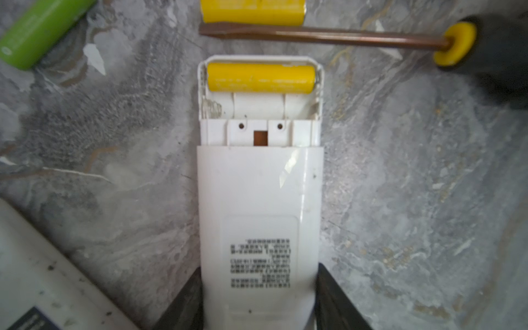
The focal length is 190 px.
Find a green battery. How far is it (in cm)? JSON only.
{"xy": [46, 21], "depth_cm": 7.2}
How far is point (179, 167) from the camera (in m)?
0.09
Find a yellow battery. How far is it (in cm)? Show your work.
Pixel: (250, 11)
Endpoints: (202, 12), (305, 12)
Apparent size = 305 - 202 = 103 px
Physical size ≈ 4.1 cm
Depth = focal length × physical size / apparent size = 190 × 4.1 / 103 = 7.6 cm
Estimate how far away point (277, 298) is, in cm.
8.0
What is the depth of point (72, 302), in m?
0.08
